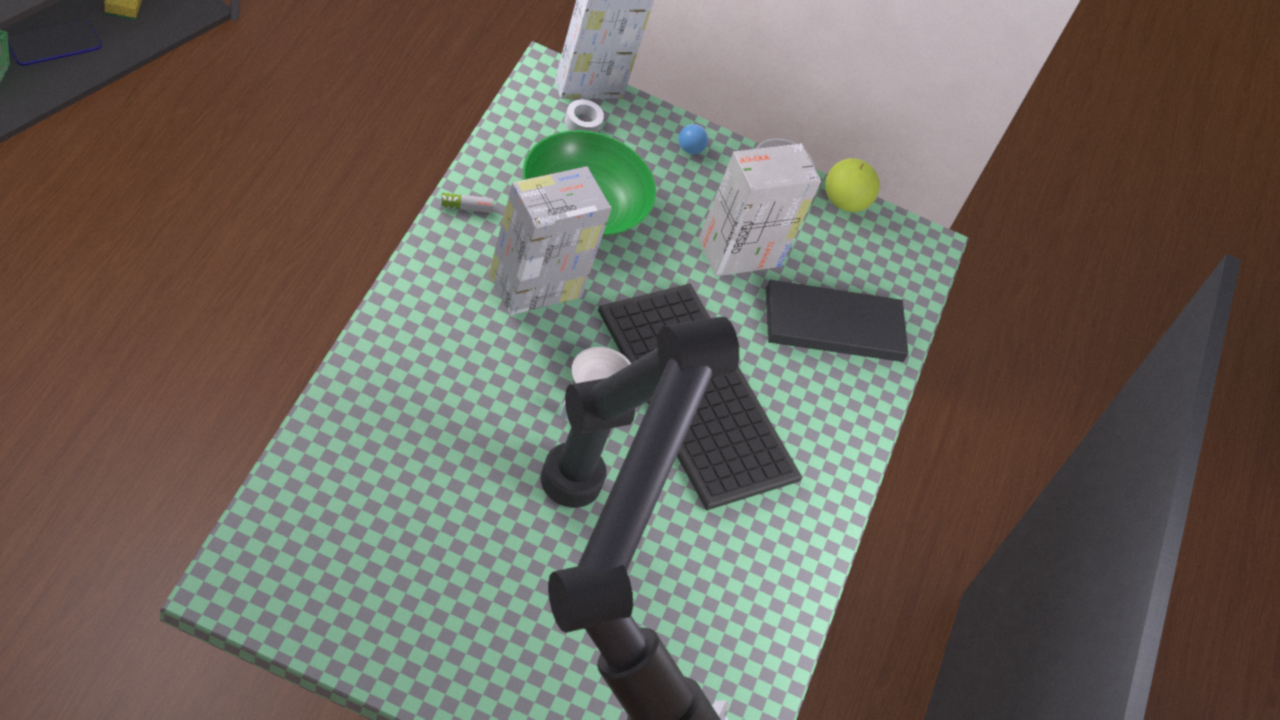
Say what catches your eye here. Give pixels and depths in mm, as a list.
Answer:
- ball (693, 139): 2370 mm

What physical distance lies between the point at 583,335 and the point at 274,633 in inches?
21.51

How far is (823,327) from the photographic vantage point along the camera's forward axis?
2.249 metres

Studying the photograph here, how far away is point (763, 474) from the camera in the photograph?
209.9cm

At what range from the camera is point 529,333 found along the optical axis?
2.162m

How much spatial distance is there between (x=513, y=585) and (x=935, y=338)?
5.206 feet

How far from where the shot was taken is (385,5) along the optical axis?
3.533 meters

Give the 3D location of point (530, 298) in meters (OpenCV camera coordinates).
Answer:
(-0.132, -0.074, 2.160)

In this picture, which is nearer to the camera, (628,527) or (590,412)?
(628,527)

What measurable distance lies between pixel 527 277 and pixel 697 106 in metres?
0.872

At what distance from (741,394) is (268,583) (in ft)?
2.014

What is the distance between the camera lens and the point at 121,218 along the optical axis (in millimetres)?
3083

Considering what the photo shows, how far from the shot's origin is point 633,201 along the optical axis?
7.555 feet

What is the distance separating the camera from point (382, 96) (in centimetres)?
338.9

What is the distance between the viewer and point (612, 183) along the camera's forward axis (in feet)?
7.627

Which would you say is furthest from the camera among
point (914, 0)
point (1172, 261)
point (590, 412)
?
point (1172, 261)

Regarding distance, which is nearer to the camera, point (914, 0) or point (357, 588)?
point (357, 588)

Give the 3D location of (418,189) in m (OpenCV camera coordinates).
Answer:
(-0.406, -0.312, 3.276)
